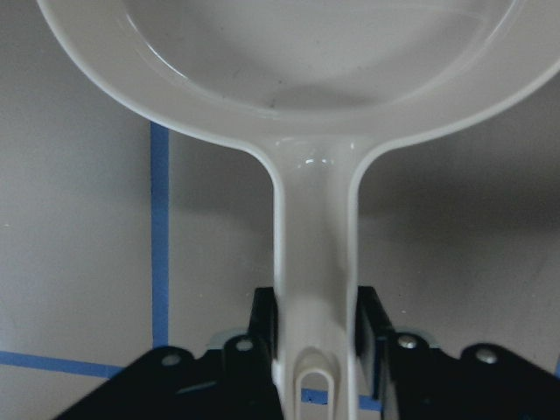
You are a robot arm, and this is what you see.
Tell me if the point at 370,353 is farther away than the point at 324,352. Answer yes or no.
no

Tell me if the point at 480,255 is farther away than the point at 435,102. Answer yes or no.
yes

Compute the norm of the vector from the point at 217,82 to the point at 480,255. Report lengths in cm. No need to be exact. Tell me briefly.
Around 16 cm, point to point.

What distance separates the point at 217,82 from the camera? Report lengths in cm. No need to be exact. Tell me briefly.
Looks like 20 cm.

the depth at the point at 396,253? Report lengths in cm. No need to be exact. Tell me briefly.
Depth: 22 cm.

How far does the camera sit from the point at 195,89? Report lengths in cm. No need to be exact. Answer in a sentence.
Its depth is about 20 cm.

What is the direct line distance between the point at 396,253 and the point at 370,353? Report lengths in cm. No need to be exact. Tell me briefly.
Just about 10 cm.

